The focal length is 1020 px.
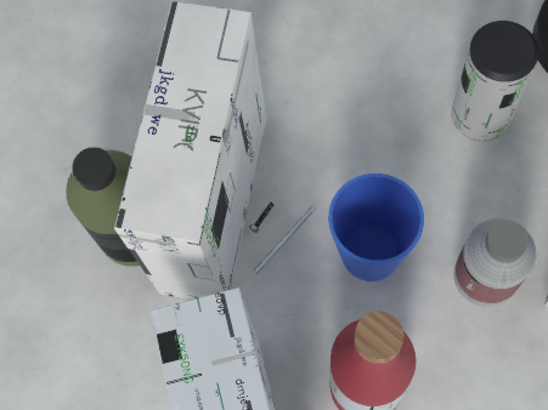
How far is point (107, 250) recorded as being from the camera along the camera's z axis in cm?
85.7

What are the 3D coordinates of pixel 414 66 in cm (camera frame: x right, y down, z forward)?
(13.0, -12.8, 94.3)

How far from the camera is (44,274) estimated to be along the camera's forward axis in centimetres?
90.0

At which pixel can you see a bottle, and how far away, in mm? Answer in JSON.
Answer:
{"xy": [371, 368], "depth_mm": 668}

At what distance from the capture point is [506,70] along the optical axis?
2.598 ft

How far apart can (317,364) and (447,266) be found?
0.14 meters

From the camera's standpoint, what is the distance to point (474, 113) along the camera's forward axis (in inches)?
34.05

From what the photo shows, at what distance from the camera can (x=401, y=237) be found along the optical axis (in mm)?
866

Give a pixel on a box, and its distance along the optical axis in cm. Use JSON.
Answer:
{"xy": [196, 153], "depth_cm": 70.7}

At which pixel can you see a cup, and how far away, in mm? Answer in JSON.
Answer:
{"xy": [374, 225], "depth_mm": 892}

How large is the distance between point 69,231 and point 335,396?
286 millimetres

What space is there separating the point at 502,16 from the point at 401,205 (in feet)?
0.80

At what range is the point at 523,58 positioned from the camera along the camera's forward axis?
31.27 inches

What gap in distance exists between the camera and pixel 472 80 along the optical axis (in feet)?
2.69

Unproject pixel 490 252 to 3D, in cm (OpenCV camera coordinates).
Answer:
(16.3, 3.6, 77.8)

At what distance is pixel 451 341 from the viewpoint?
864mm
